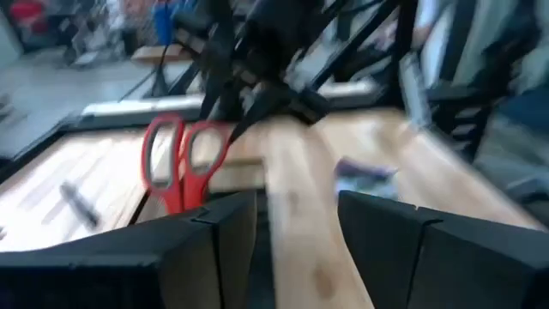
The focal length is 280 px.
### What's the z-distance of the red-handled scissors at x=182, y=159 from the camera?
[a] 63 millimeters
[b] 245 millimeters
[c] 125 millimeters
b

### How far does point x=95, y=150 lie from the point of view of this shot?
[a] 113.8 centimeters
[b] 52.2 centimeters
b

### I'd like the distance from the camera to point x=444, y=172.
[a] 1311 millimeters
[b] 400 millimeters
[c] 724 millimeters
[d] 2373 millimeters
b

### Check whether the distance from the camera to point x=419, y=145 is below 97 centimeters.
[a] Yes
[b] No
a

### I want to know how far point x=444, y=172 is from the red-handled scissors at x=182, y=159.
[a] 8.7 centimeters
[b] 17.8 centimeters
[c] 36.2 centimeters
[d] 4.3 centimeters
c

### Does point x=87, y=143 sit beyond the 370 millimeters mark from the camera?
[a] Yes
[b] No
a

